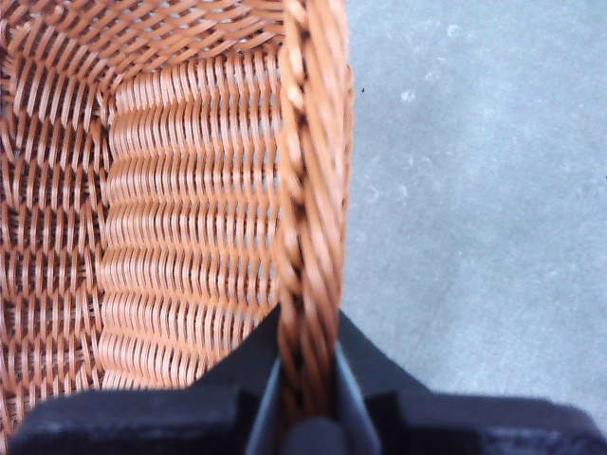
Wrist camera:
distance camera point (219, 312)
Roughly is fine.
21 cm
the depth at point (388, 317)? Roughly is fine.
33 cm
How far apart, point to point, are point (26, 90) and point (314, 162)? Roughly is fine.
21 cm
